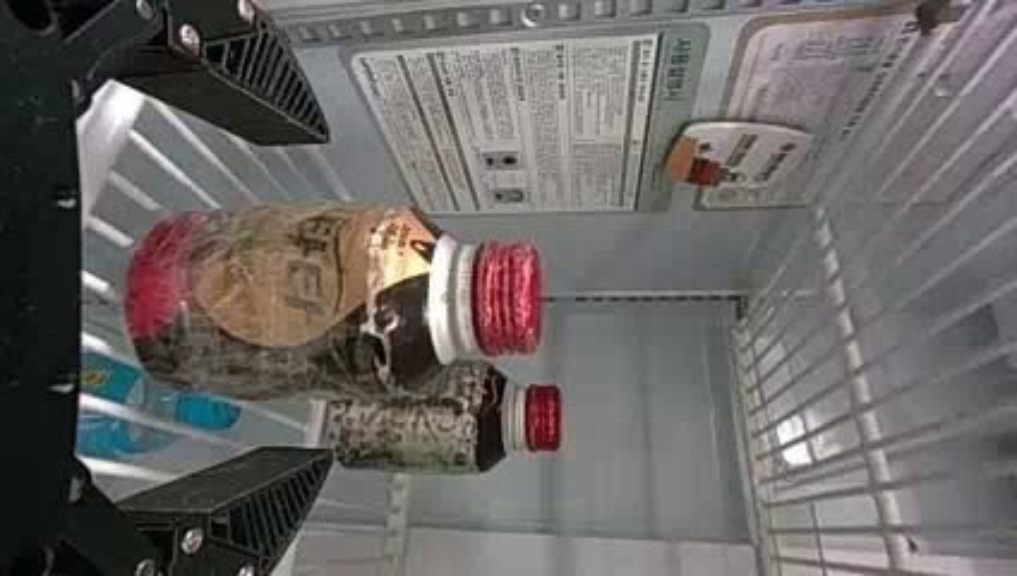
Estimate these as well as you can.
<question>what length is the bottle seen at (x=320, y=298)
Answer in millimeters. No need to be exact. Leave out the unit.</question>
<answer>126</answer>
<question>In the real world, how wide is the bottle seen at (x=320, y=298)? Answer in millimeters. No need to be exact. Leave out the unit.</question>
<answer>61</answer>
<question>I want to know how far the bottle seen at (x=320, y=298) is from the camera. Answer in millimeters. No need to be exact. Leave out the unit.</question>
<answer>150</answer>
